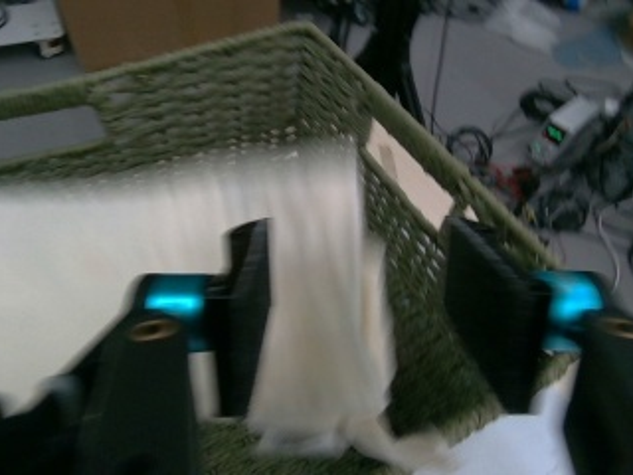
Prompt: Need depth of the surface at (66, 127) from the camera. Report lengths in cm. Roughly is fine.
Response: About 137 cm

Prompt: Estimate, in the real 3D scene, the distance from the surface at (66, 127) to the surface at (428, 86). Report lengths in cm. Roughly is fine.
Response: About 130 cm

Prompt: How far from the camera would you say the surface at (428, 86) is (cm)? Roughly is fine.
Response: About 168 cm

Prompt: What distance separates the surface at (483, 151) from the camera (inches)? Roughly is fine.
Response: About 56 in

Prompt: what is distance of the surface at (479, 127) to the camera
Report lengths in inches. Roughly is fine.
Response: About 61 in

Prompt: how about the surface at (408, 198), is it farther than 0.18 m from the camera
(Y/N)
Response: Y

